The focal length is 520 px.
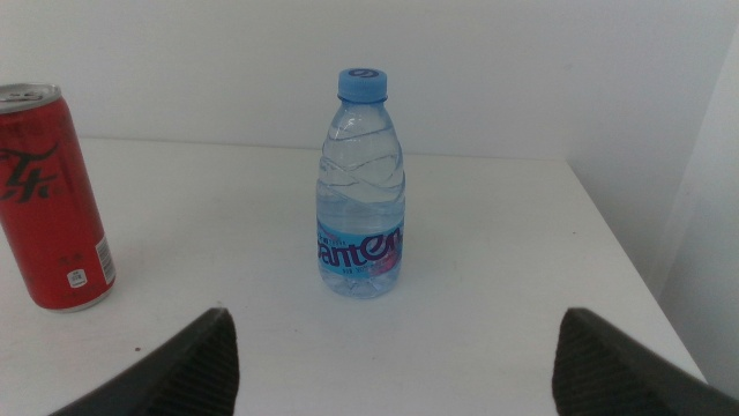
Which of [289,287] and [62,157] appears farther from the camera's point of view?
[289,287]

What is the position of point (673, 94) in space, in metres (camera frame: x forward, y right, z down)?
(0.588, 0.340, -0.126)

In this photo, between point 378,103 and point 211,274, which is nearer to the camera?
point 378,103

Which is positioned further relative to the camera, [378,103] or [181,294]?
[181,294]

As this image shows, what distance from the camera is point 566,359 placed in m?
0.112

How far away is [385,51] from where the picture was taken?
1.927 feet

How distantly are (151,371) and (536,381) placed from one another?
294 mm

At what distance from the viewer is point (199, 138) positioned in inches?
25.78

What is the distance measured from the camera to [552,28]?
563mm

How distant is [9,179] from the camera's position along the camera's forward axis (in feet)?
1.016

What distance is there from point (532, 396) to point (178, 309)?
0.247 meters

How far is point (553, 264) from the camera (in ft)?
1.467

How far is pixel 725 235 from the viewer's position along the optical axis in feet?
1.793

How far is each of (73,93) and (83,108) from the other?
0.020 m

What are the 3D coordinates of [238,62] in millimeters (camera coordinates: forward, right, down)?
(604, -151, -166)

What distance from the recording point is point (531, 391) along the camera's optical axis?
32.4 centimetres

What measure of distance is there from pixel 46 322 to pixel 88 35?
0.376 m

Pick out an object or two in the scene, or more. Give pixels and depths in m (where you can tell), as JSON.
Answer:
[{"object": "water bottle", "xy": [360, 190]}, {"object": "cola can", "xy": [52, 198], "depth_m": 0.329}]
